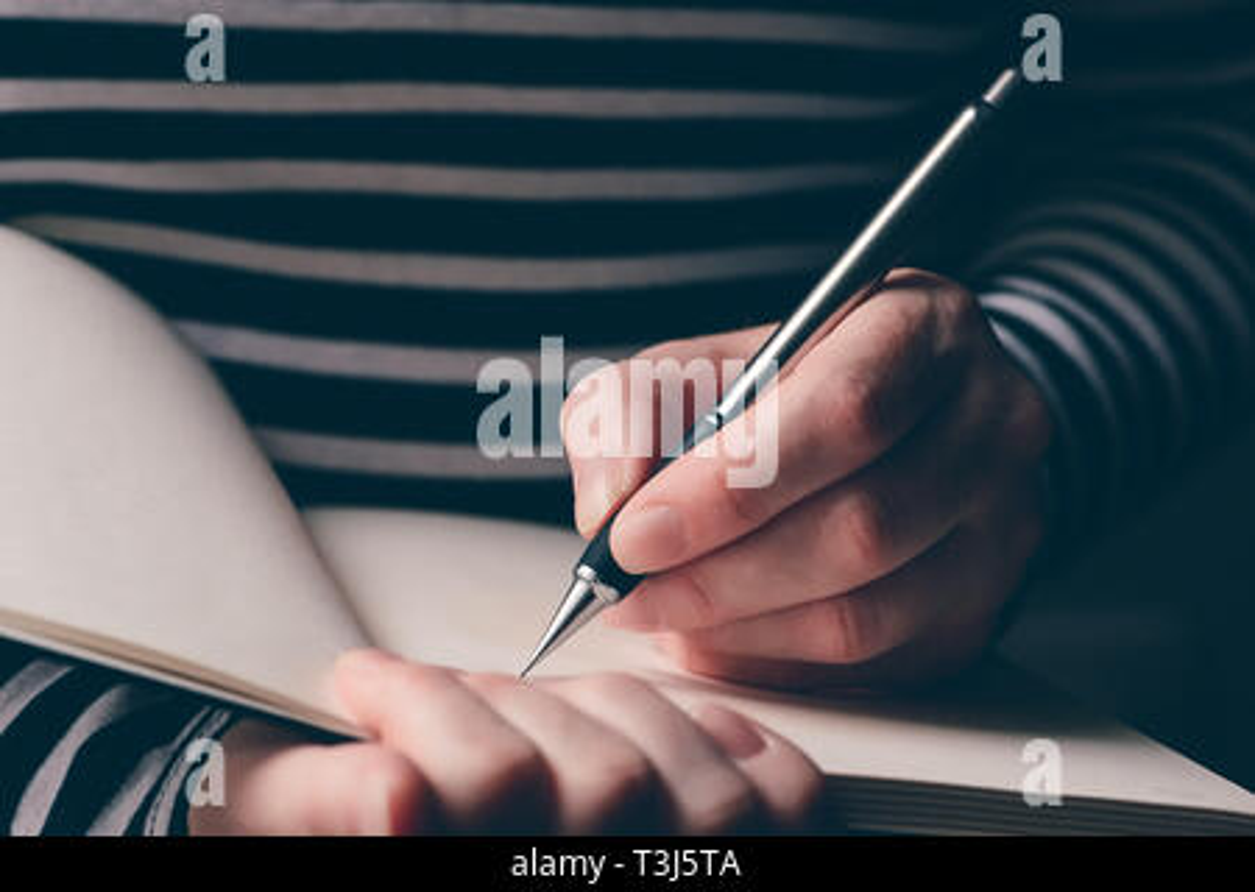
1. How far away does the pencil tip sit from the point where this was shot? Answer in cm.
36.9 cm.
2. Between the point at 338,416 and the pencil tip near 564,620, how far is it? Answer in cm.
15.2 cm.
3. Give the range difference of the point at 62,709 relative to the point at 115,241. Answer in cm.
-14.4 cm.
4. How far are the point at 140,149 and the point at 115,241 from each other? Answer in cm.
2.3 cm.
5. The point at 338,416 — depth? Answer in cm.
50.3 cm.
